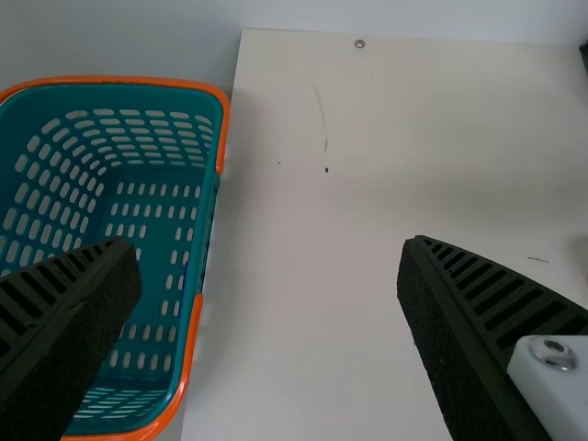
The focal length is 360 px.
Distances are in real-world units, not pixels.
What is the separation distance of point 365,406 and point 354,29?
485 millimetres

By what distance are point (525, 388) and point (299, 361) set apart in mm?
321

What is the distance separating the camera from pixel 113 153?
0.546m

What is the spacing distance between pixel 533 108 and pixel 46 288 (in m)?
0.568

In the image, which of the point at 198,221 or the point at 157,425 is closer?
the point at 157,425

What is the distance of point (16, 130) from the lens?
41.4cm

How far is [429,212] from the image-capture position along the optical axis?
42.0cm

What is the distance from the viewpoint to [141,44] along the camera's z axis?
1.842ft

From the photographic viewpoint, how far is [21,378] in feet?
0.209

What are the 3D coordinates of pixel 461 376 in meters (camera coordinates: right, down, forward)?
(0.034, 0.033, 0.073)

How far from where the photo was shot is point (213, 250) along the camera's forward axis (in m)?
0.401

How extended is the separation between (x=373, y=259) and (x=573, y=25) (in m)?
0.437

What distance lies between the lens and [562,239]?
1.338 feet

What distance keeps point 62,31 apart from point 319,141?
1.458 feet

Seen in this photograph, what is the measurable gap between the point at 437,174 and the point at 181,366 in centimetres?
35.2

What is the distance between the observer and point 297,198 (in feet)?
1.393

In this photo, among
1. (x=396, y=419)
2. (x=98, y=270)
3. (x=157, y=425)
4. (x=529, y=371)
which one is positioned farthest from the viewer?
(x=396, y=419)

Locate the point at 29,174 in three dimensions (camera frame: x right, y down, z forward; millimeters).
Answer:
(-324, -50, 435)

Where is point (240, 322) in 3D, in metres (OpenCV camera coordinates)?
(-0.056, 0.112, 0.372)

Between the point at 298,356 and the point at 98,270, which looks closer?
the point at 98,270

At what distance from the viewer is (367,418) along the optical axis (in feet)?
1.116

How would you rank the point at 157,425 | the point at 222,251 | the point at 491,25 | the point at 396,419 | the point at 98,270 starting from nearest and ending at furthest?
1. the point at 98,270
2. the point at 157,425
3. the point at 396,419
4. the point at 222,251
5. the point at 491,25

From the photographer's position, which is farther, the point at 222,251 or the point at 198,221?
the point at 222,251
